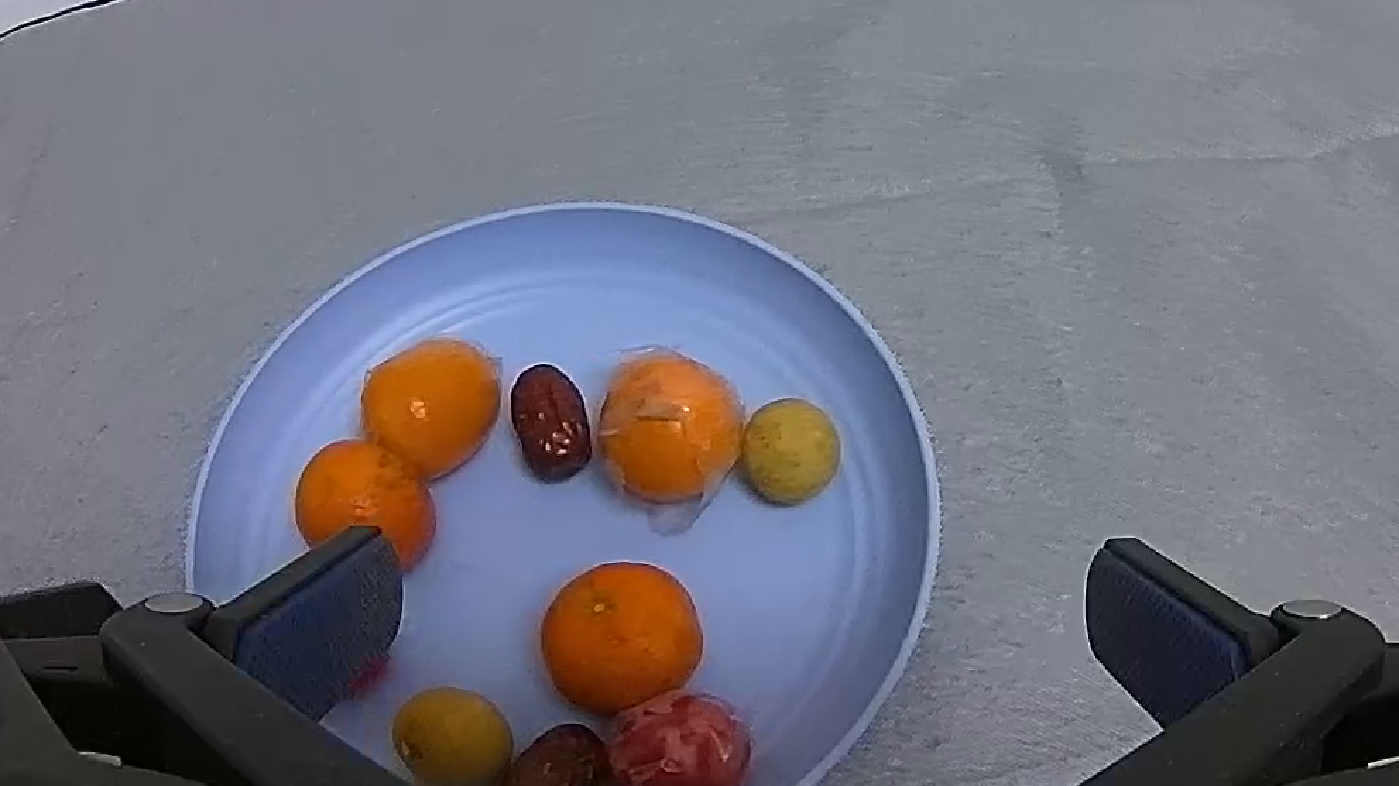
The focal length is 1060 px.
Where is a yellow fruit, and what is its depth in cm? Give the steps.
Position in the image: (791, 452)
Endpoints: (790, 400), (790, 504)
Size in pixels = 504 - 400 = 104 px
True size ≈ 2.7 cm
Distance from the camera = focal length · true size / size in pixels = 1060 · 2.7 / 104 = 27.5 cm
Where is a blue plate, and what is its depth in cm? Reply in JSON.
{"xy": [813, 597], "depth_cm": 25.4}
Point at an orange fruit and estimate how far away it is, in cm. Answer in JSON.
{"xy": [617, 637], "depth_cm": 22.5}
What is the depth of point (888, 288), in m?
0.316
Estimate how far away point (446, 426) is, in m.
0.267
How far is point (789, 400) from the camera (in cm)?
28.8
